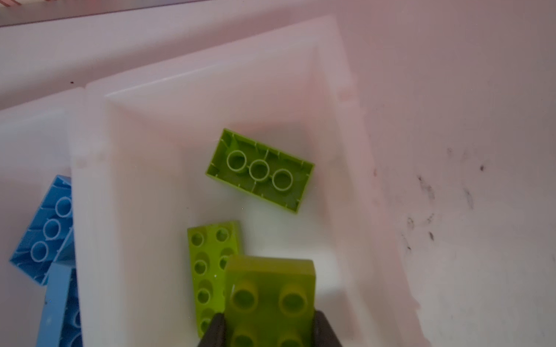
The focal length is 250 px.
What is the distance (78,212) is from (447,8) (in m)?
0.27

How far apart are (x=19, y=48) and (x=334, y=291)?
0.34 meters

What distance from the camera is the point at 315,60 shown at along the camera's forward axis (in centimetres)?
11.8

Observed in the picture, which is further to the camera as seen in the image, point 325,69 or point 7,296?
point 7,296

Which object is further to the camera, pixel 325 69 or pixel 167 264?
pixel 167 264

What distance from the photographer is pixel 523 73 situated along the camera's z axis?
0.612 ft

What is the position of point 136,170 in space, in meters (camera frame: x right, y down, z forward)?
(-0.074, -0.001, 0.125)

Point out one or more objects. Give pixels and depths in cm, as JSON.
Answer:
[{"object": "green lego", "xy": [270, 283], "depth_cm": 8.2}, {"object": "green container", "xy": [352, 195], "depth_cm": 10.2}]

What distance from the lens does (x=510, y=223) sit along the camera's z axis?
16.9 centimetres

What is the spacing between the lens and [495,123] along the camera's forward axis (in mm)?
181

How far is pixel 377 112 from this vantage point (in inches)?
7.39

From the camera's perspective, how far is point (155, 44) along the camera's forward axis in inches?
8.32

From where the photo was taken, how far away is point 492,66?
189 mm

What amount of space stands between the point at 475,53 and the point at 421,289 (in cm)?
16.1

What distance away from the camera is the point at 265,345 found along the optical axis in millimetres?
83

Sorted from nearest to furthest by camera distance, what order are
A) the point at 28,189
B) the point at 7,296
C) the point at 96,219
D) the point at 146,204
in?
1. the point at 96,219
2. the point at 146,204
3. the point at 7,296
4. the point at 28,189

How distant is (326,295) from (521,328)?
11.8cm

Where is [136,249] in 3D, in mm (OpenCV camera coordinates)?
(-68, 34, 112)
